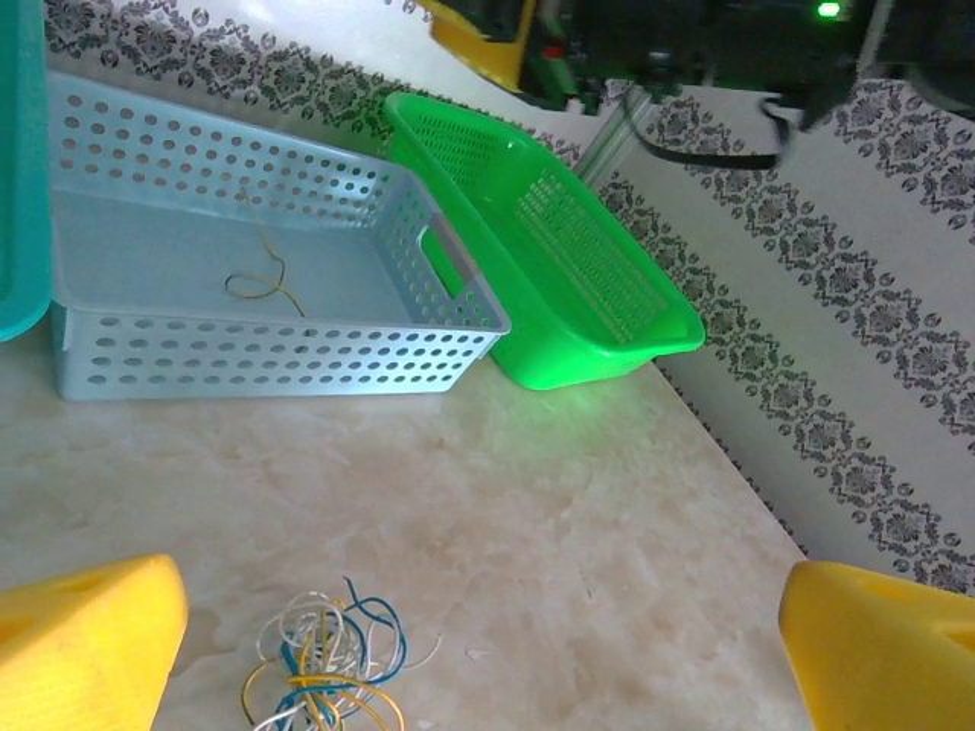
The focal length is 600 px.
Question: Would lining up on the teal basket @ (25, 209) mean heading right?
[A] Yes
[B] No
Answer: B

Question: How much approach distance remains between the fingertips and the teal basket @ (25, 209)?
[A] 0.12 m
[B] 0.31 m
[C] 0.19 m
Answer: C

